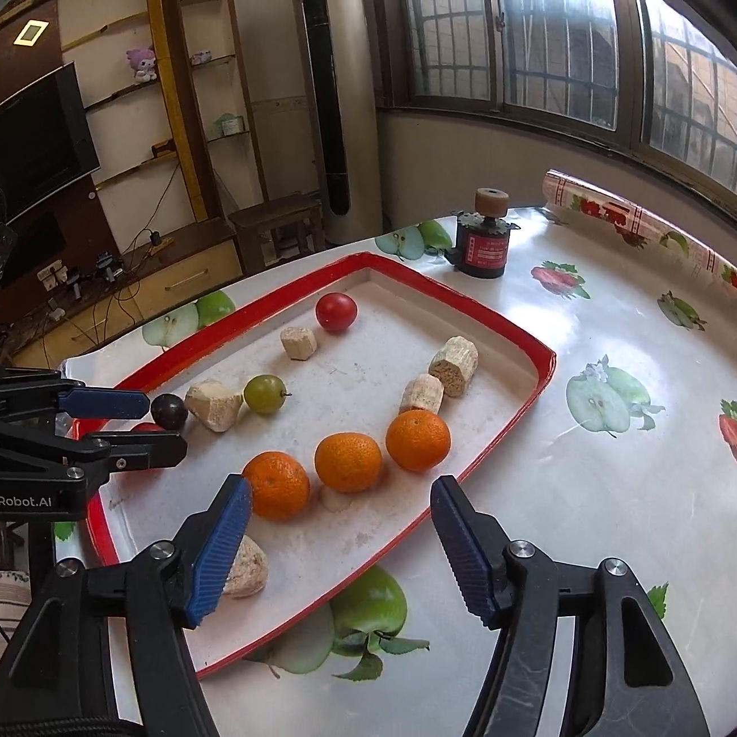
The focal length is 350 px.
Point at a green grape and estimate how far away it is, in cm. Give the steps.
Pixel: (264, 393)
Endpoints: (249, 406), (282, 381)
Apparent size = sqrt((282 - 249)**2 + (406 - 381)**2) = 41 px
Real size ~ 2.8 cm
Distance from the camera = focal length * real size / apparent size = 350 * 2.8 / 41 = 23.9 cm
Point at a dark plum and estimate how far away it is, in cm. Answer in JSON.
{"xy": [169, 410], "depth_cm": 21.6}
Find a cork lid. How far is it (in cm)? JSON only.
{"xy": [491, 202], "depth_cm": 27.4}
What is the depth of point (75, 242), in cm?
139.6
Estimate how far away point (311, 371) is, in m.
0.26
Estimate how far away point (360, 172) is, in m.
1.64
